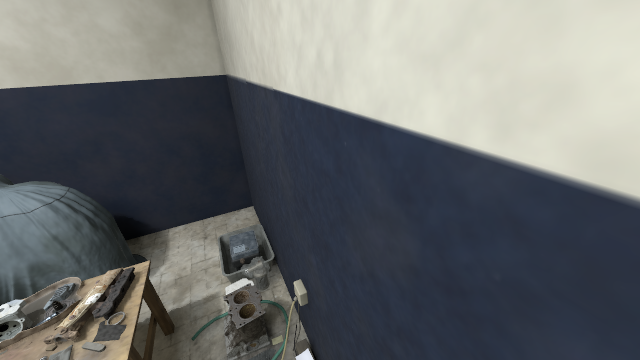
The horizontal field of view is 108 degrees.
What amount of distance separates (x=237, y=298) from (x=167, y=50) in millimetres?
1785

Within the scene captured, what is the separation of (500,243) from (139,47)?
88.62 inches

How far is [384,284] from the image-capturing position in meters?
0.421

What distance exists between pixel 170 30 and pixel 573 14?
7.187 feet

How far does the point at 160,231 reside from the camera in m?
2.206

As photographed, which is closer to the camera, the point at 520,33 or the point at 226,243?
the point at 520,33

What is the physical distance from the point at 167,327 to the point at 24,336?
574 mm

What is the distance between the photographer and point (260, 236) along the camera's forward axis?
6.637 ft

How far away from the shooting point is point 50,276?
1289 millimetres

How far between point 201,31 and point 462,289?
2.203 metres

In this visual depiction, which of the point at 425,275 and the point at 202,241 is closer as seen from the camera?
the point at 425,275

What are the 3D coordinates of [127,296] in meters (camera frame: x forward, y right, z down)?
(1.016, -0.837, 0.506)

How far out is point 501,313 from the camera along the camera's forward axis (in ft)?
0.758

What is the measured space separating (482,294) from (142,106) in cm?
226.5

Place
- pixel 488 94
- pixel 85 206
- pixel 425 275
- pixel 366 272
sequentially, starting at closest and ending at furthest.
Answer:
pixel 488 94 < pixel 425 275 < pixel 366 272 < pixel 85 206

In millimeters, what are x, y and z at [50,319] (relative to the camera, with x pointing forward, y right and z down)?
(900, -1038, 537)

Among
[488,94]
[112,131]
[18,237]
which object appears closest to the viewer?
[488,94]

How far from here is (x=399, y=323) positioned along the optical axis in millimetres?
406

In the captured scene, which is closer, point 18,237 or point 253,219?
point 18,237

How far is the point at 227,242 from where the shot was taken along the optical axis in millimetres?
1934

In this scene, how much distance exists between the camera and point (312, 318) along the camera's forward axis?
3.496 feet

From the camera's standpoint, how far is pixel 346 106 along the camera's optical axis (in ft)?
1.305

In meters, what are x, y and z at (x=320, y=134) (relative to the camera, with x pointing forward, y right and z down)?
(0.520, 0.001, -0.101)
